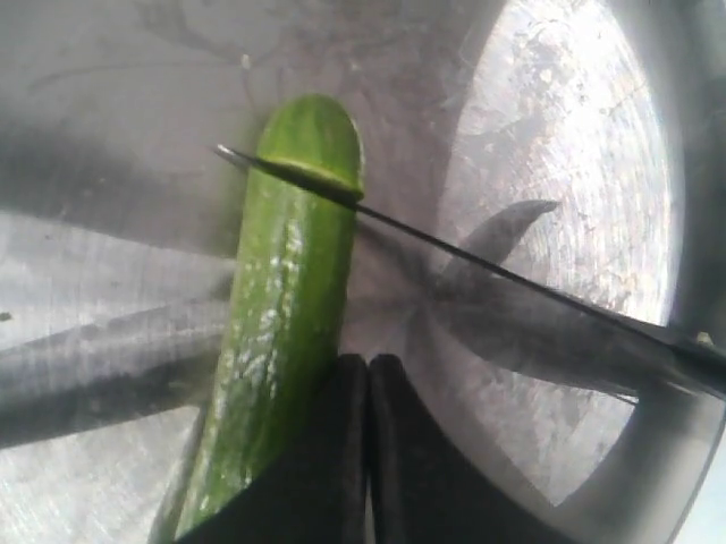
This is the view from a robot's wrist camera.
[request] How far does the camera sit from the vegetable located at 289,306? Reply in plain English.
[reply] About 10.6 centimeters.
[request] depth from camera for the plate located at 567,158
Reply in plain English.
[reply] 16.2 centimeters.
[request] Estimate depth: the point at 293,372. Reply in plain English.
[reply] Estimated at 10.5 centimeters.
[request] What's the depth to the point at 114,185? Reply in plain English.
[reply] It's roughly 10.8 centimeters from the lens.
